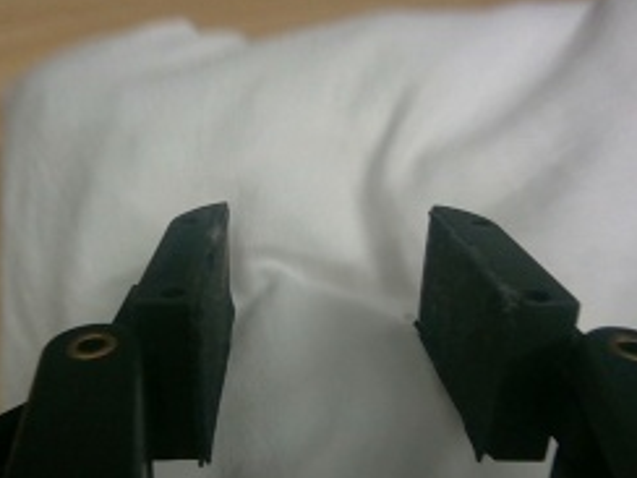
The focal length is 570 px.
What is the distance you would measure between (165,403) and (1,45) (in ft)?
0.847

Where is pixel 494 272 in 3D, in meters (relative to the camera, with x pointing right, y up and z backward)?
(0.025, -0.005, -0.082)

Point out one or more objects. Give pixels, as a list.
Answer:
- cloth [452,118]

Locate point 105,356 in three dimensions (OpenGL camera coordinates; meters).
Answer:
(-0.026, -0.014, -0.067)

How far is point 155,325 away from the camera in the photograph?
73 millimetres

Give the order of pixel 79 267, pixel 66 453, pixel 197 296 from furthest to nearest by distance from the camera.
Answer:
pixel 79 267, pixel 197 296, pixel 66 453

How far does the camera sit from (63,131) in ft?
0.506

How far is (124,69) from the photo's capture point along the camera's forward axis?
16.9 cm

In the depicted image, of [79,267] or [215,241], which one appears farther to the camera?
[79,267]

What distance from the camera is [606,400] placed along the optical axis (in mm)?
64

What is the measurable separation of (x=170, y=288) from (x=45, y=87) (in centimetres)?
12.0

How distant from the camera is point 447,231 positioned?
9.6 centimetres

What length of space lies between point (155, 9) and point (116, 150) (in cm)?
19.4

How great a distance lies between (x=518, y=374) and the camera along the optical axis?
0.252 ft

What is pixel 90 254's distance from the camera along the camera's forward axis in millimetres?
127

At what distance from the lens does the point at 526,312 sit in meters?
0.075

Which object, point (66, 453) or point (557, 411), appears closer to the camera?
point (66, 453)

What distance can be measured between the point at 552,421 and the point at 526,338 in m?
0.012
